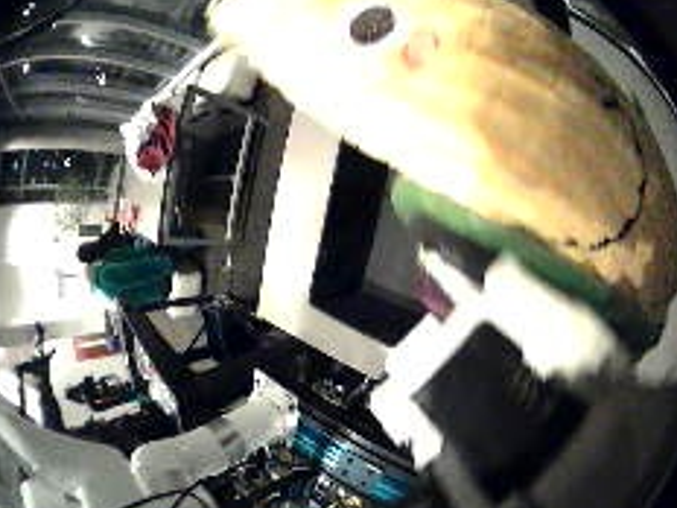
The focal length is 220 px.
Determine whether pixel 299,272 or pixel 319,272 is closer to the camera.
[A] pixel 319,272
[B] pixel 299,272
[A]

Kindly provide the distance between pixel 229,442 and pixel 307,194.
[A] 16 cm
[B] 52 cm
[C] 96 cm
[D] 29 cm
[B]

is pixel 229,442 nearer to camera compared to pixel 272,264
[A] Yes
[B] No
[A]

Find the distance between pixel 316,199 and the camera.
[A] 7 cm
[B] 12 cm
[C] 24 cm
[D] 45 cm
[D]

